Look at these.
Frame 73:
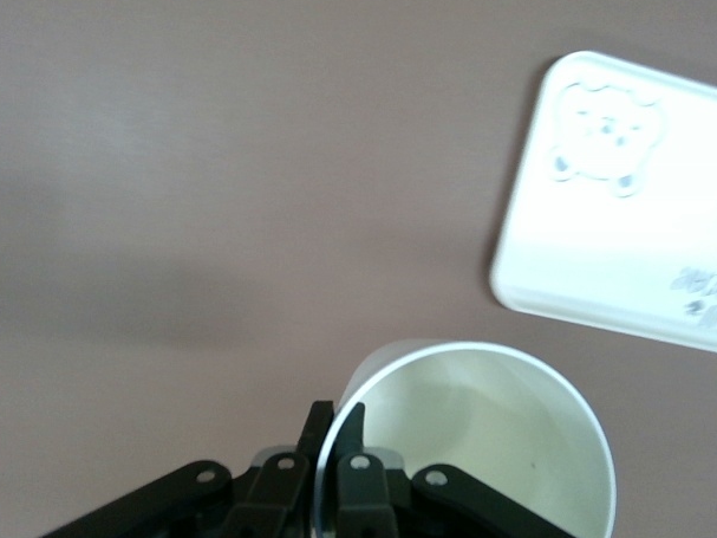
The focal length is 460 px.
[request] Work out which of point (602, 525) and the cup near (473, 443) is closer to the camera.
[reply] point (602, 525)
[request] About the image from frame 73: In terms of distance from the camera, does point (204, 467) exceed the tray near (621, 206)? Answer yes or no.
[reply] no
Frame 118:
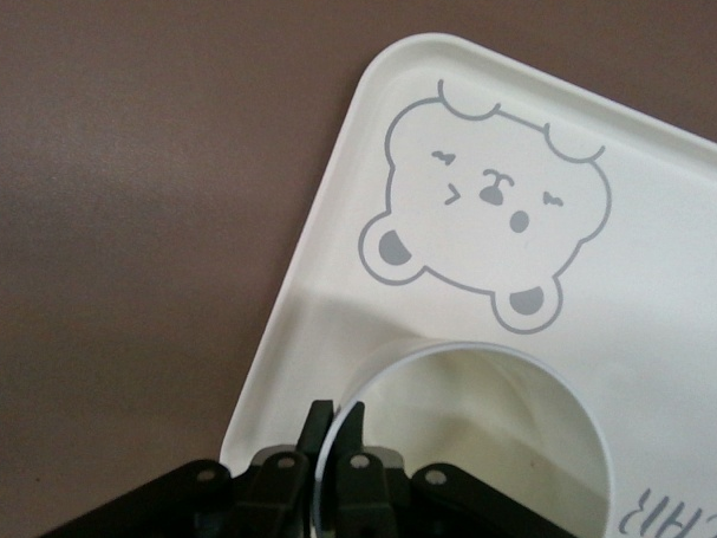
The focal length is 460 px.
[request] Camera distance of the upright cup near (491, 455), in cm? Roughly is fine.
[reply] 19
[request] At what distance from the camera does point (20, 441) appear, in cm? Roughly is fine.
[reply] 20
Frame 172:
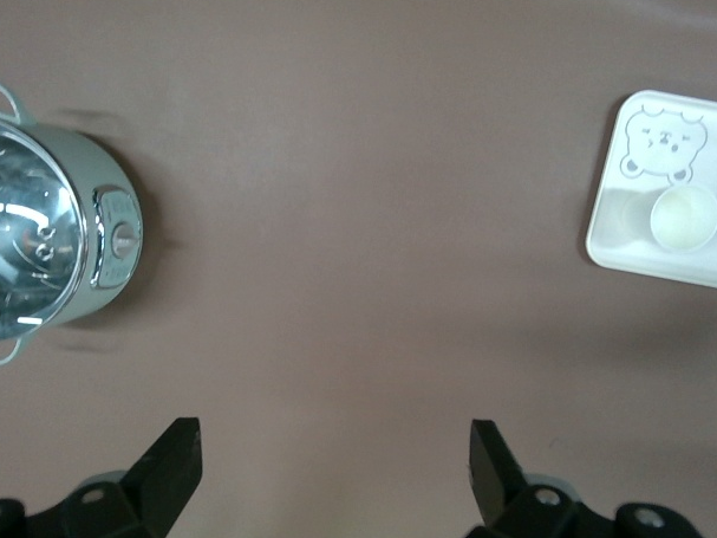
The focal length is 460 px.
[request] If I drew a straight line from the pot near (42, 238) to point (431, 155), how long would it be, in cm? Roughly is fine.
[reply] 48
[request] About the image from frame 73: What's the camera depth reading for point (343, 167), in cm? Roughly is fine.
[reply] 38
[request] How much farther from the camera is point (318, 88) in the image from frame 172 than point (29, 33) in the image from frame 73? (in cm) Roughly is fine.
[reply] 24
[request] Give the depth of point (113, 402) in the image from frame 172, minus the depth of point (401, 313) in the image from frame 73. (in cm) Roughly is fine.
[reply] 25
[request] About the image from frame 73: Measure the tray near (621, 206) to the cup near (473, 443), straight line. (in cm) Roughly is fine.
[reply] 31
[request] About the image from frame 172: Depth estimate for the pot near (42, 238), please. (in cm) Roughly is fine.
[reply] 53
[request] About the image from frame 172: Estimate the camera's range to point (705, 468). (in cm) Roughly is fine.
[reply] 63
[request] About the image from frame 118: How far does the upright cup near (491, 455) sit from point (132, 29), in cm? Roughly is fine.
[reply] 24
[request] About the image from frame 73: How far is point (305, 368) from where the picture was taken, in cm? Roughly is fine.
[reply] 41
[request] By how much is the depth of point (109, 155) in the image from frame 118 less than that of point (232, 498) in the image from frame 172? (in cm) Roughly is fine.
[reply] 47
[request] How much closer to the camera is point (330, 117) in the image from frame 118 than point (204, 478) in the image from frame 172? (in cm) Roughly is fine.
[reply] 46
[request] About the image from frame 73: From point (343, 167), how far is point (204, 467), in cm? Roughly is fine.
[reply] 30
